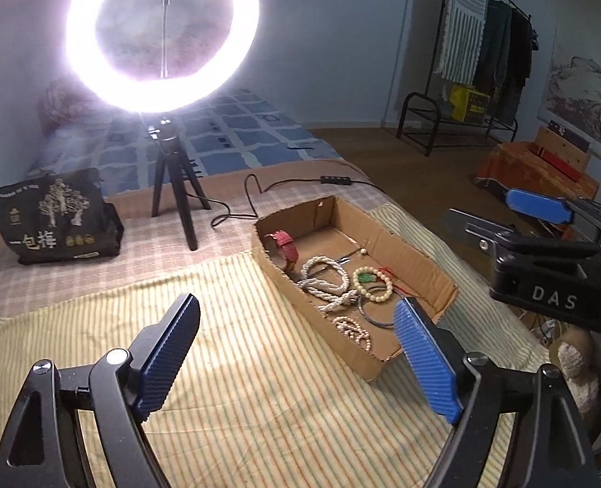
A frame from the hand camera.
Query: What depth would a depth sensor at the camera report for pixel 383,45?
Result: 1.64 m.
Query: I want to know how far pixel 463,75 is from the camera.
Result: 1.58 m.
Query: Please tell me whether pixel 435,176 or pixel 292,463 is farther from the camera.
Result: Pixel 435,176.
